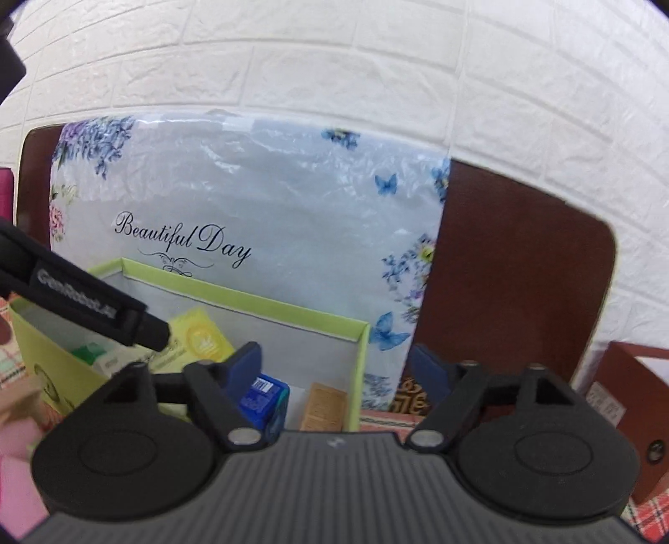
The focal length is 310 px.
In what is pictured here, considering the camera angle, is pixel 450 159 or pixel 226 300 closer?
pixel 450 159

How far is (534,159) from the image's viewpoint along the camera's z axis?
9.55 inches

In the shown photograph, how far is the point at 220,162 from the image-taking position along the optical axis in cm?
25.6

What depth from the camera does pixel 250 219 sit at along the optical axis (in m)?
0.265

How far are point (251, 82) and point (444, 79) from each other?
185 millimetres

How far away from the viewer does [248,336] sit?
0.283m

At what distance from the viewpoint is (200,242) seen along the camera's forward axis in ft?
0.901

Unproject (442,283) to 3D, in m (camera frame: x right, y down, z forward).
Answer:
(0.094, 0.010, 0.260)

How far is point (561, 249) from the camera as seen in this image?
238 millimetres

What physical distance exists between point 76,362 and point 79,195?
264 millimetres

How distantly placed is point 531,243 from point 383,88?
19.5 centimetres

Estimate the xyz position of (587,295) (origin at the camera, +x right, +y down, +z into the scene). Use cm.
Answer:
(26.2, 2.5, 24.3)

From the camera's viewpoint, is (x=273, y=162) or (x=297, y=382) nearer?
(x=273, y=162)

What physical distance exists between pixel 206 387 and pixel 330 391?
184 mm

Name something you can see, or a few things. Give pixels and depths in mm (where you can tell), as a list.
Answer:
- brown box [640, 402]
- tan carton [324, 404]: 229 mm
- blue carton [263, 397]: 198 mm

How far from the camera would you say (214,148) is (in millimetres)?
254

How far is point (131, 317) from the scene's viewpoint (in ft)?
0.412
